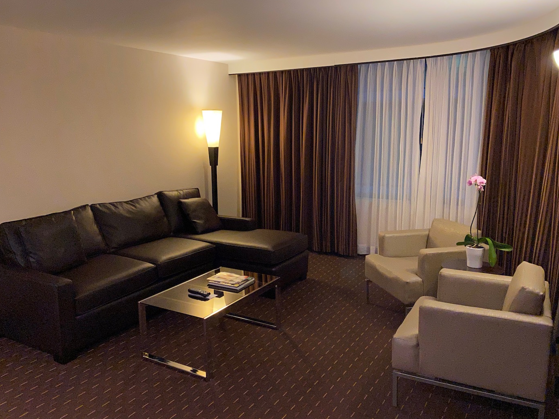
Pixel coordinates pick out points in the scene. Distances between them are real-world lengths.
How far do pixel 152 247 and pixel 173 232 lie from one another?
65cm

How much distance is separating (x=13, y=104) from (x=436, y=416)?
3858mm

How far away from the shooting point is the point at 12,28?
3.55m

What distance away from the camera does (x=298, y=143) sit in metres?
5.72

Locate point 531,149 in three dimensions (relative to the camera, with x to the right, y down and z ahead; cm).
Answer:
(224, -53, 387)

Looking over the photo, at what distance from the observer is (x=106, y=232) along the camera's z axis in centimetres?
412

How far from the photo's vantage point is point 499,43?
13.5 ft

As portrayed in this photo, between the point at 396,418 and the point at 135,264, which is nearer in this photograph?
the point at 396,418

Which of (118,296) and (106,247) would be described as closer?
(118,296)

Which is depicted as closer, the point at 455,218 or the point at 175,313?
the point at 175,313

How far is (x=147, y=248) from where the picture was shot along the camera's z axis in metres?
4.15

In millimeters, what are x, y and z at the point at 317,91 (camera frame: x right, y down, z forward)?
(479, -1495, 5498)

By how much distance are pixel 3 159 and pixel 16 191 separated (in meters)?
0.28

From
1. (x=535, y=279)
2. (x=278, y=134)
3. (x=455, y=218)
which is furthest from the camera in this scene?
(x=278, y=134)

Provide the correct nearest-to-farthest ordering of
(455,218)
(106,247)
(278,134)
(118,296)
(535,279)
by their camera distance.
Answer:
(535,279) → (118,296) → (106,247) → (455,218) → (278,134)

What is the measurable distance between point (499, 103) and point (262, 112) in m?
2.94

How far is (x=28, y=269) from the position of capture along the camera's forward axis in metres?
3.19

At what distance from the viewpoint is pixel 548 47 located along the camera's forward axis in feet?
12.1

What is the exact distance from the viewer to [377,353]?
3161mm

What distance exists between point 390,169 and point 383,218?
606 mm

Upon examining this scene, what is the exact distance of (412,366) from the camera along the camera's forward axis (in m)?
2.51

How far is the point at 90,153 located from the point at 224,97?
2259 mm

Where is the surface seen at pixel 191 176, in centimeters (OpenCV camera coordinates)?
(-112, -43, 561)
